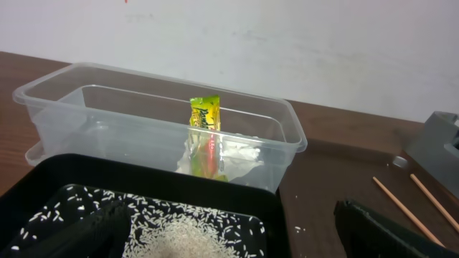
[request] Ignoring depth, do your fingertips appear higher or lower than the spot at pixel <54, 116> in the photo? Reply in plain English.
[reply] In the photo, the fingertips appear lower than the spot at pixel <54, 116>.
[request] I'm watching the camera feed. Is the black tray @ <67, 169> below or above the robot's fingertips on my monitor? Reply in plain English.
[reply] In the picture, the black tray @ <67, 169> is above the robot's fingertips.
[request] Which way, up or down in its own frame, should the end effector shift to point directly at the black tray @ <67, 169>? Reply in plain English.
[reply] In gripper coordinates, the vertical direction toward the black tray @ <67, 169> is down.
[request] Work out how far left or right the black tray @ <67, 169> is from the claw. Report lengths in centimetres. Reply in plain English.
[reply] The lateral shift required before the jaws line up with the black tray @ <67, 169> is 18.6 centimeters left.
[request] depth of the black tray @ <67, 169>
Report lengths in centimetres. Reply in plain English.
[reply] The distance from the camera to the black tray @ <67, 169> is 26.3 centimeters.
